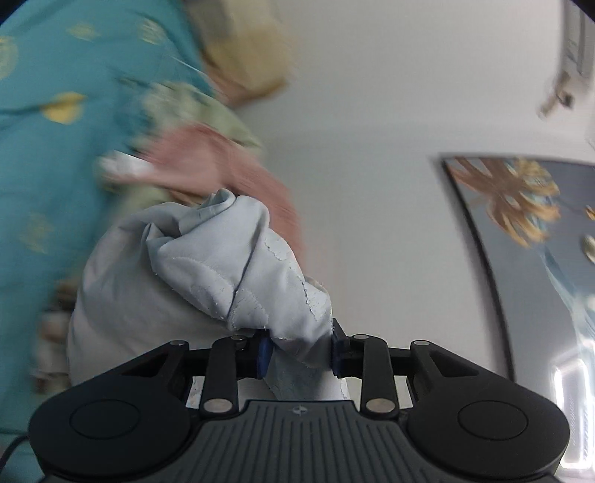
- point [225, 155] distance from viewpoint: 46.8 centimetres.
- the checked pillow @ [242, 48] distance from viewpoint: 68.7 centimetres.
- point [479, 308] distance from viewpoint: 62.8 centimetres.
